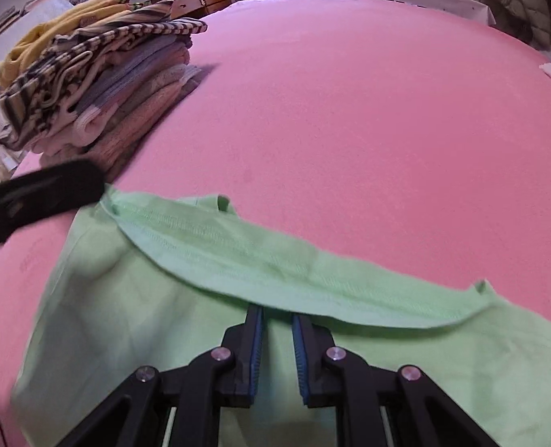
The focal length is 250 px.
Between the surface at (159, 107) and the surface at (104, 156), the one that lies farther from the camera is the surface at (159, 107).
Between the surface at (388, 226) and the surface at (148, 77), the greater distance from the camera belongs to the surface at (148, 77).
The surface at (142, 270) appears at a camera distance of 0.166 meters.
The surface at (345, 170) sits 0.157 meters from the camera.
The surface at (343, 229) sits 0.135 meters from the camera.
